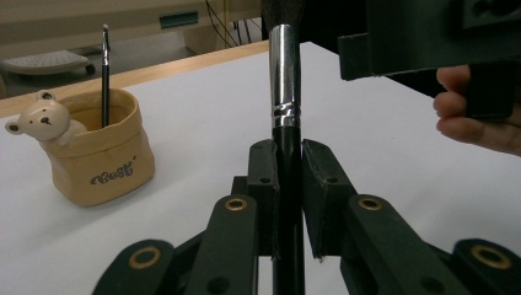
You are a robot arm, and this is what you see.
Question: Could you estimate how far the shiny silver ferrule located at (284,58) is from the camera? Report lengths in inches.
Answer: Roughly 3.8 in

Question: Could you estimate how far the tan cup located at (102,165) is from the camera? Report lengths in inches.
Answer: Roughly 8.4 in

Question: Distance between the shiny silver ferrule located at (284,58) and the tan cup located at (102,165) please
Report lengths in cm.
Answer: Roughly 18.7 cm

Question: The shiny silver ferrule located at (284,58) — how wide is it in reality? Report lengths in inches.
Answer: Roughly 0.4 in

